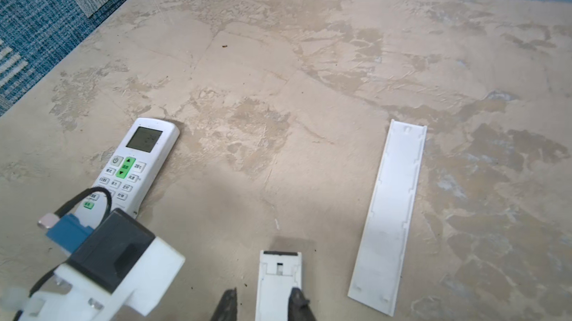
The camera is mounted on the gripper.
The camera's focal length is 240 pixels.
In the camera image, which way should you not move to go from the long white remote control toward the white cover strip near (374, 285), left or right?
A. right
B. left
B
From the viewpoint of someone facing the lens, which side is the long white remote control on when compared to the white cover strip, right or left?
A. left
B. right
B
